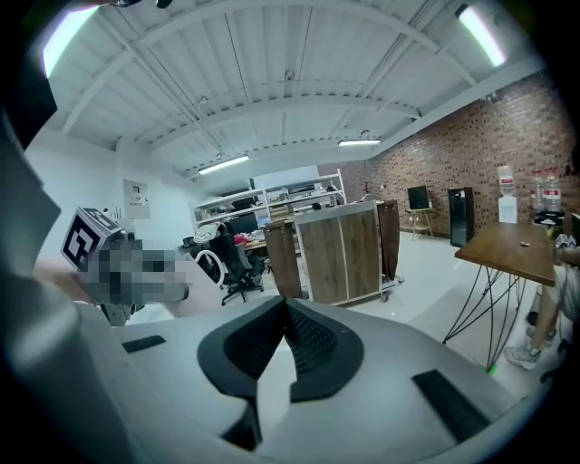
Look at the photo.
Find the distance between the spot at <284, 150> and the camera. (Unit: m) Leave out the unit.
3.18

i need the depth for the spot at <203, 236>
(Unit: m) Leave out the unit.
1.43

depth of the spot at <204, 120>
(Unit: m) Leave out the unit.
1.58

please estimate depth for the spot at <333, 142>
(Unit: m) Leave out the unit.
3.19

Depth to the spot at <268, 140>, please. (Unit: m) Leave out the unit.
2.83

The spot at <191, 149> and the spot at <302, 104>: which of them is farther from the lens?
spot at <191, 149>

